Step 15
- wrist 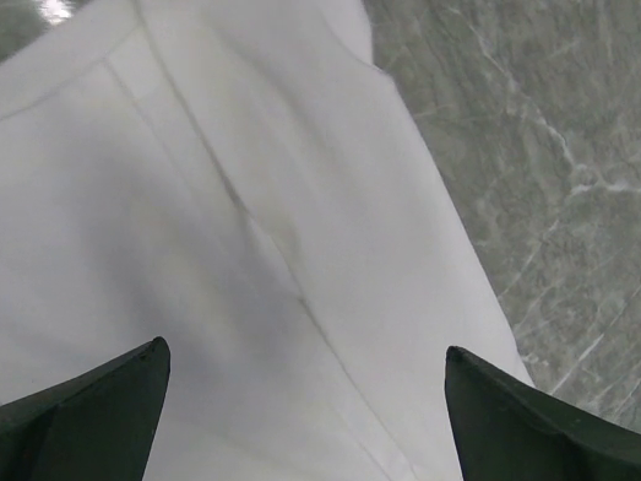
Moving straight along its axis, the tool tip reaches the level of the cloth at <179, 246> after 8.1 cm.
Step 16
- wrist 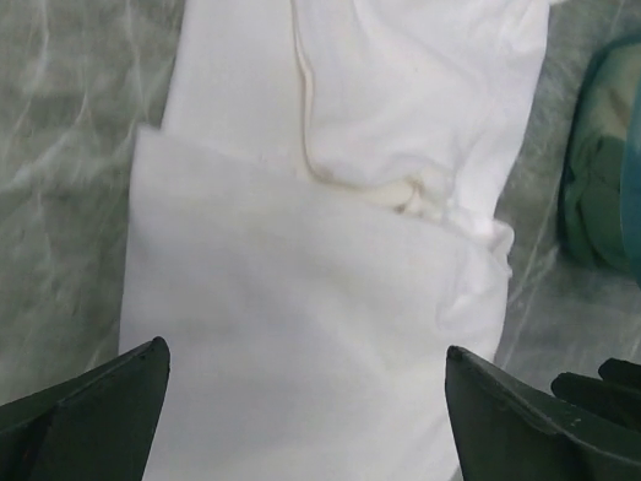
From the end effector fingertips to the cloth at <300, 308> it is 12.5 cm.
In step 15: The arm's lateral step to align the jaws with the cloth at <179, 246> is 6.4 cm left.
